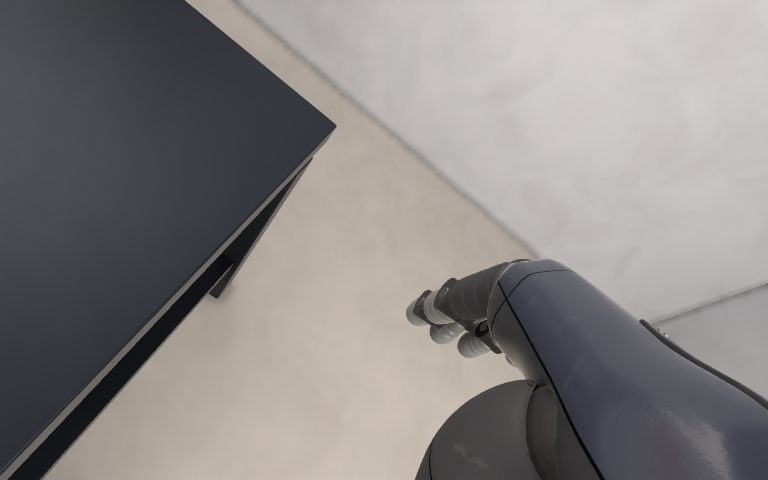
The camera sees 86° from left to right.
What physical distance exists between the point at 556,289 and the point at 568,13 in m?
2.02

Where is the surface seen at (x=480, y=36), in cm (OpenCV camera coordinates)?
(44.2, -93.2, 190.5)

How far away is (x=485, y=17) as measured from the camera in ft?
6.07

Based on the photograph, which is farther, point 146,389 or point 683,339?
point 683,339

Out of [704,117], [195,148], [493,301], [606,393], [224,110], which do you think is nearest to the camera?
[606,393]

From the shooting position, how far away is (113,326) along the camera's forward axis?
0.50 meters

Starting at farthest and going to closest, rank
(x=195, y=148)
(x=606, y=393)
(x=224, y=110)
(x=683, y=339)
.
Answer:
(x=683, y=339) > (x=224, y=110) > (x=195, y=148) > (x=606, y=393)

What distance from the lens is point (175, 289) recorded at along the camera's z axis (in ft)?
1.84

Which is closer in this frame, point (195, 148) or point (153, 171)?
point (153, 171)

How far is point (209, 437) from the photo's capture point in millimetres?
1177

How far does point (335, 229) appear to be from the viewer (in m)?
1.81

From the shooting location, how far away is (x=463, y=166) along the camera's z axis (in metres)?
2.36

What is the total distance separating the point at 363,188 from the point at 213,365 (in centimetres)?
108.0

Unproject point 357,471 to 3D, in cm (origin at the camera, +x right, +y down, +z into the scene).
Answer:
(-8.6, 75.2, 135.1)

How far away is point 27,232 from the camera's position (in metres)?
0.50

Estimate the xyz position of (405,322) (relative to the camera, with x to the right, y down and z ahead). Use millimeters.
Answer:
(91, 350, 1765)

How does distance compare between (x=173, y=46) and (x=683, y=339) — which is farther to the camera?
(x=683, y=339)

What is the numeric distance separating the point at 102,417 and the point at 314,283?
0.77 m

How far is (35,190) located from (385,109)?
1950 mm

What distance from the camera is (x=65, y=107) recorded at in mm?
604

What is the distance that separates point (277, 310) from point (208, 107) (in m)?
0.88

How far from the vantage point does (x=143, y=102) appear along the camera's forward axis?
2.228ft

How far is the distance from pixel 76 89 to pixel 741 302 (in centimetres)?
292.1
